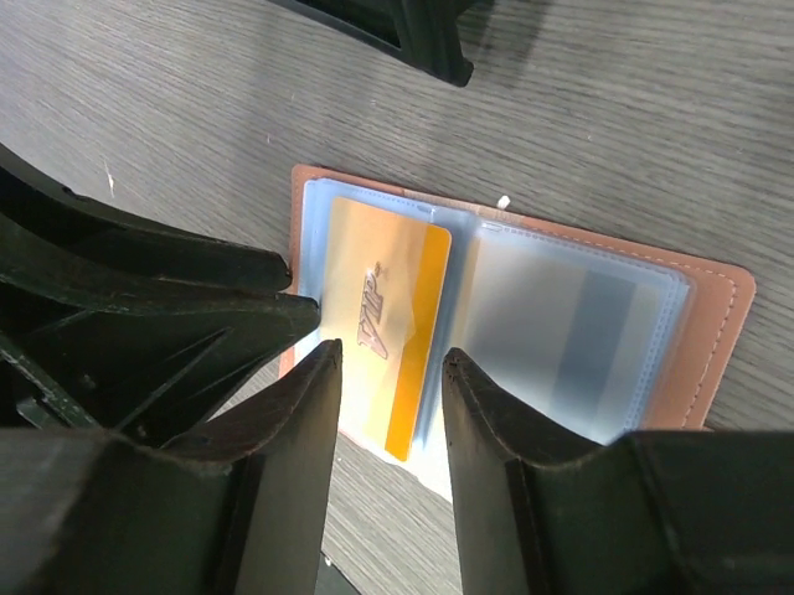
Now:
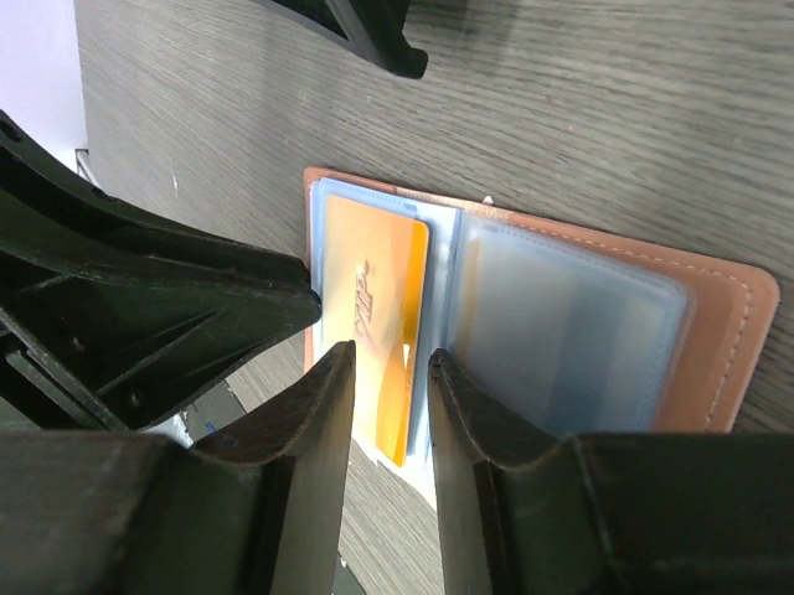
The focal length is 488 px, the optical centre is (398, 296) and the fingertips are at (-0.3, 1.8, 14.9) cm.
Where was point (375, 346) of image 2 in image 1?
[384, 346]
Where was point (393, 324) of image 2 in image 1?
[405, 324]
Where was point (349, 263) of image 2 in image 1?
[355, 265]
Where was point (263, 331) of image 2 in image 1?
[267, 344]
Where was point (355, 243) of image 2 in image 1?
[364, 245]
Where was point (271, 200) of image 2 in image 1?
[246, 199]
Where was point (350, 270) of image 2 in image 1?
[357, 272]
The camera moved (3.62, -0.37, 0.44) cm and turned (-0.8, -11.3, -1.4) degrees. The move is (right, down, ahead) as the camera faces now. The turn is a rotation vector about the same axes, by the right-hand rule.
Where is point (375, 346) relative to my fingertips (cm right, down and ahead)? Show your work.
Same point in image 1: (384, 346)
Lens distortion: small
Corrected for the turn = (384, 346) rotated by (0.8, 11.3, 1.4) degrees = (480, 341)
Shift in x = 480 − 375 = 105 px
Pixels from centre = 480 − 398 = 82 px
Depth = (focal length × move right − pixels from centre × move ahead) ÷ shift = (488 × 3.62 − 82 × 0.44) ÷ 105 = (1766.56 − 36.08) ÷ 105 = 1730.48 ÷ 105 = 16.5 cm
Right of the camera = (x − centre x) × depth ÷ focal length = (375 − 398) × 16.5 ÷ 488 = -0.8 cm
Down from the camera = (y − centre y) × depth ÷ focal length = (346 − 296) × 16.5 ÷ 488 = 1.7 cm
Offset = (right, down, depth) − fingertips = (-0.8, 1.7, 16.5) − (-0.3, 1.8, 14.9) = (-0.5, -0.1, 1.6) cm
Would the fingertips close on that exact spot? maybe
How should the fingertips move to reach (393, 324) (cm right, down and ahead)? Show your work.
Same point in image 1: (405, 324)
Lens distortion: small
Corrected for the turn = (405, 324) rotated by (0.8, 11.3, 1.4) degrees = (502, 319)
Shift in x = 502 − 393 = 109 px
Pixels from centre = 502 − 398 = 104 px
Depth = (focal length × move right − pixels from centre × move ahead) ÷ shift = (488 × 3.62 − 104 × 0.44) ÷ 109 = (1766.56 − 45.76) ÷ 109 = 1720.8 ÷ 109 = 15.8 cm
Right of the camera = (x − centre x) × depth ÷ focal length = (393 − 398) × 15.8 ÷ 488 = -0.2 cm
Down from the camera = (y − centre y) × depth ÷ focal length = (324 − 296) × 15.8 ÷ 488 = 0.9 cm
Offset = (right, down, depth) − fingertips = (-0.2, 0.9, 15.8) − (-0.3, 1.8, 14.9) = (0.1, -0.9, 0.9) cm
Would the fingertips close on that exact spot? maybe
